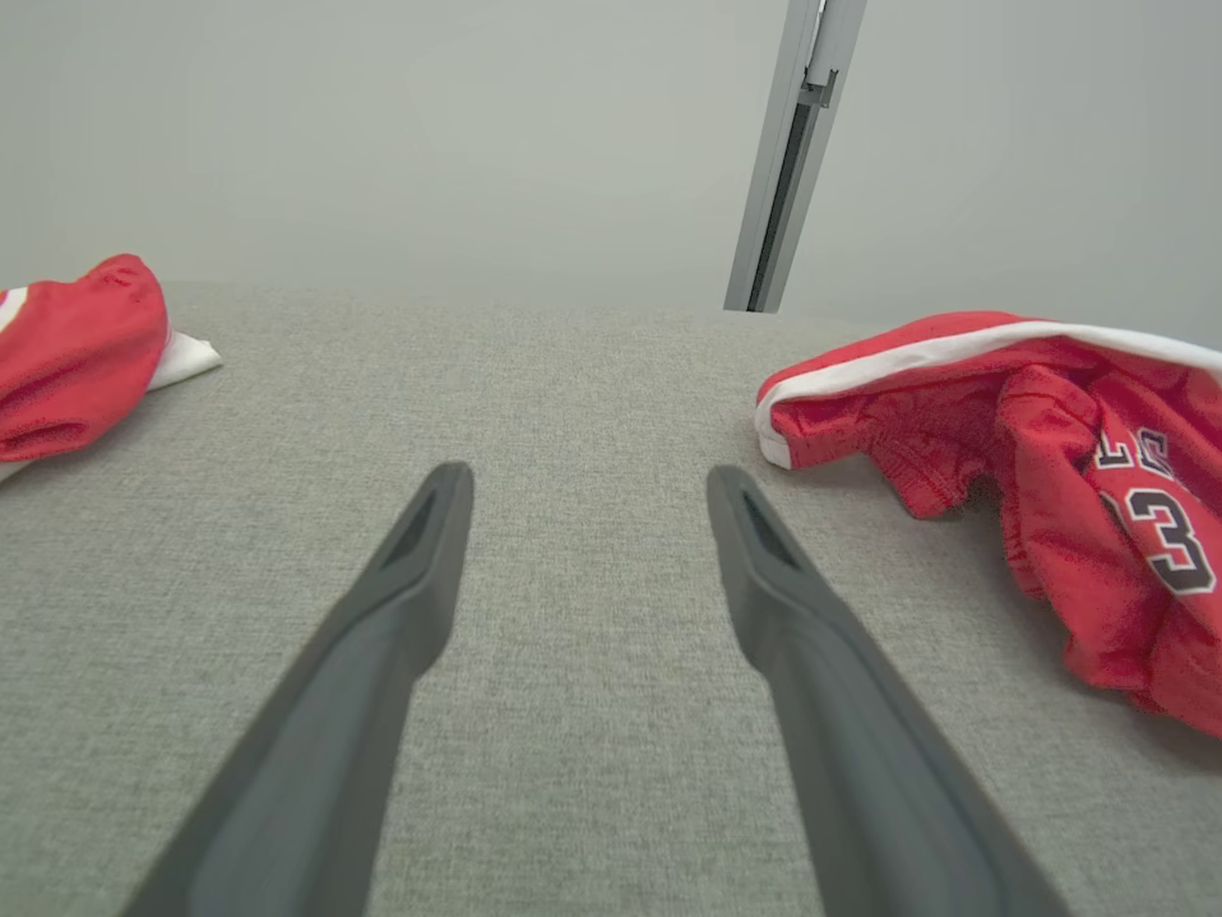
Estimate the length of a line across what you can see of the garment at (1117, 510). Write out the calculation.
Real span ≈ 9.7 cm
Edge pixels: (1067, 642), (1181, 342)
Span in the image = √((1181 − 1067)² + (642 − 342)²) = 321 px
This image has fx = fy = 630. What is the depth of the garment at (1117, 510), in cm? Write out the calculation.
Distance from the camera = focal length × real span ÷ span in the image = 630 × 9.7 ÷ 321 = 19.0 cm
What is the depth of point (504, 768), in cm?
16.0
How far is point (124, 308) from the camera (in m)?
0.270
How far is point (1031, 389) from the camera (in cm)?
19.9
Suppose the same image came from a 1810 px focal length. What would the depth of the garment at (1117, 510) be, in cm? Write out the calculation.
Distance from the camera = focal length × real span ÷ span in the image = 1810 × 9.7 ÷ 321 = 54.7 cm
